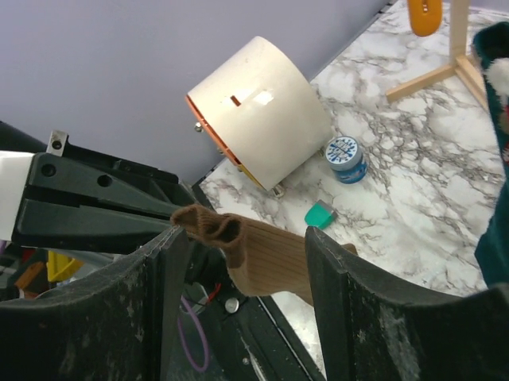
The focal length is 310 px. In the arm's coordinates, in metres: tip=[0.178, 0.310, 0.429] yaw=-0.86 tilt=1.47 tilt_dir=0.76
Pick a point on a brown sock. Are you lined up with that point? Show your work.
Brown sock: at (266, 255)
Spot straight below the gripper: (384, 344)
Error right in the image ≈ -0.012 m
Error up in the image ≈ 0.009 m
Image right, in the arm's axes = (cos(yaw), sin(yaw)) = (cos(-0.86), sin(-0.86)) = (0.652, -0.758)
Image up, in the arm's axes = (-sin(yaw), cos(yaw)) = (0.758, 0.652)
Move = error right × image right + error up × image up = -0.012 × (0.652, -0.758) + 0.009 × (0.758, 0.652) = (-0.001, 0.015) m
Goal = tip + move = (0.178, 0.310) + (-0.001, 0.015) = (0.177, 0.325) m
Length of the move = √((-0.001)² + 0.015²) = 0.015 m
Lined up (within 0.02 m)? 0.015 < 0.02, so yes
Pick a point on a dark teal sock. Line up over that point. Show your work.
Dark teal sock: at (490, 47)
Spot straight below the gripper: (384, 344)
Error right in the image ≈ 0.127 m
Error up in the image ≈ 0.070 m
Image right, in the arm's axes = (cos(yaw), sin(yaw)) = (cos(-0.86), sin(-0.86)) = (0.652, -0.758)
Image up, in the arm's axes = (-sin(yaw), cos(yaw)) = (0.758, 0.652)
Move = error right × image right + error up × image up = 0.127 × (0.652, -0.758) + 0.070 × (0.758, 0.652) = (0.136, -0.051) m
Goal = tip + move = (0.178, 0.310) + (0.136, -0.051) = (0.314, 0.259) m
Length of the move = √(0.136² + (-0.051)²) = 0.145 m
Lined up to begin with (within 0.02 m)? 0.145 ≥ 0.02, so no
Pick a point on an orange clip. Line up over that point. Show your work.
Orange clip: at (426, 16)
Spot straight below the gripper: (384, 344)
Error right in the image ≈ 0.107 m
Error up in the image ≈ 0.092 m
Image right, in the arm's axes = (cos(yaw), sin(yaw)) = (cos(-0.86), sin(-0.86)) = (0.652, -0.758)
Image up, in the arm's axes = (-sin(yaw), cos(yaw)) = (0.758, 0.652)
Move = error right × image right + error up × image up = 0.107 × (0.652, -0.758) + 0.092 × (0.758, 0.652) = (0.140, -0.021) m
Goal = tip + move = (0.178, 0.310) + (0.140, -0.021) = (0.318, 0.289) m
Length of the move = √(0.140² + (-0.021)²) = 0.142 m
Lined up to begin with (within 0.02 m)? 0.142 ≥ 0.02, so no
